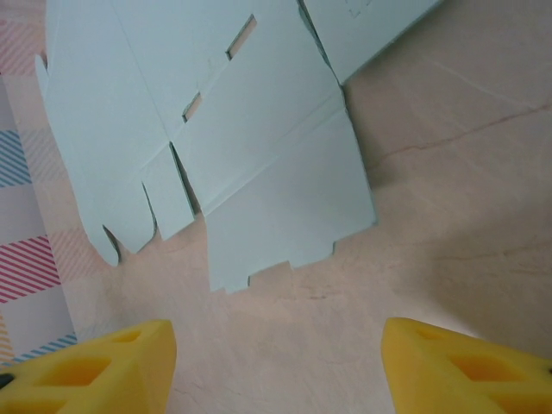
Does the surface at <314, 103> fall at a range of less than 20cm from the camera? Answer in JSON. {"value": true}
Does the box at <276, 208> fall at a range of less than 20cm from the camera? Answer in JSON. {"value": true}
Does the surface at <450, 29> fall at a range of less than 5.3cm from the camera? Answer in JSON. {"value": false}
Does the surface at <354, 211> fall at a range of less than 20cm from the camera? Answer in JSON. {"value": true}
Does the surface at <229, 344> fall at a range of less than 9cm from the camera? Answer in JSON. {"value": false}
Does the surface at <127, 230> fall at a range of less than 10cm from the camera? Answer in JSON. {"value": false}
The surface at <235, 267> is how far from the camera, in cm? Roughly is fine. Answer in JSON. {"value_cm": 14}
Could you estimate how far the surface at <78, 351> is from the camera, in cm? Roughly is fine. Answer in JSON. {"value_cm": 7}
